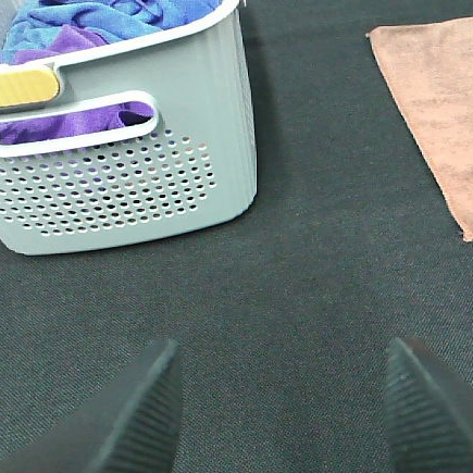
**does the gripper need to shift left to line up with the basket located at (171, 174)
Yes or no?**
Yes.

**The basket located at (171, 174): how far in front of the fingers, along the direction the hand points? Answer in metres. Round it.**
0.30 m.

